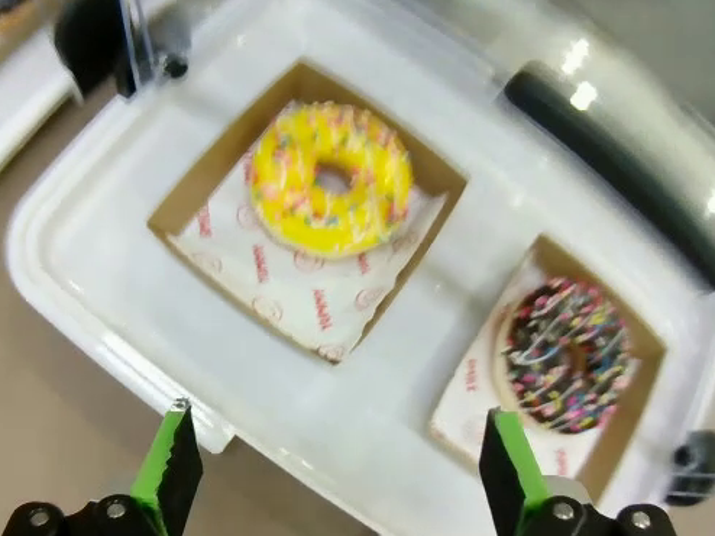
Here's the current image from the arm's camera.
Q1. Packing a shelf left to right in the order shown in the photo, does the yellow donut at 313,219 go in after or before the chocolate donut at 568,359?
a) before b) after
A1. a

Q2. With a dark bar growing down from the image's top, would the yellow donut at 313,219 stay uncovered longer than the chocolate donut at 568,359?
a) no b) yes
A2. a

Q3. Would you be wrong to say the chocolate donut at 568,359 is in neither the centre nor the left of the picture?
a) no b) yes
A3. a

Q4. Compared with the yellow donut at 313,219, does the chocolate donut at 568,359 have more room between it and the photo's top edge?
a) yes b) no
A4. a

